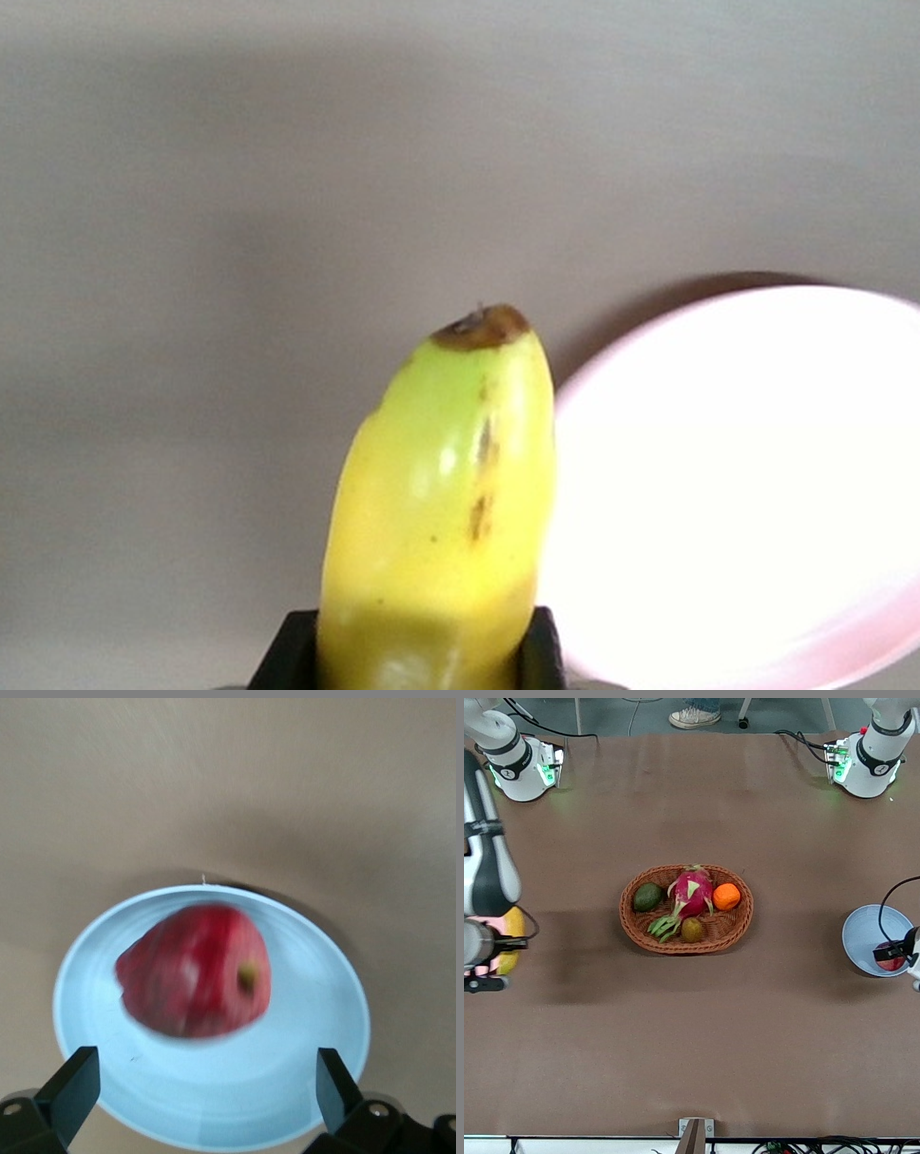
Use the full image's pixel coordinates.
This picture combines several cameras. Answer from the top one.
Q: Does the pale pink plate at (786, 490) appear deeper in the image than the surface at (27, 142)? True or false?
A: true
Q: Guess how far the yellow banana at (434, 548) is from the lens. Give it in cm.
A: about 11.7 cm
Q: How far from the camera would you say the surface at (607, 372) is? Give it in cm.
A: about 27.1 cm
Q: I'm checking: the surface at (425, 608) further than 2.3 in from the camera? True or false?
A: true
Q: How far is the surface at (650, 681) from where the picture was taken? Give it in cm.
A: about 31.6 cm
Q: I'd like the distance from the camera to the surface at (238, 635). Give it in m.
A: about 0.336 m
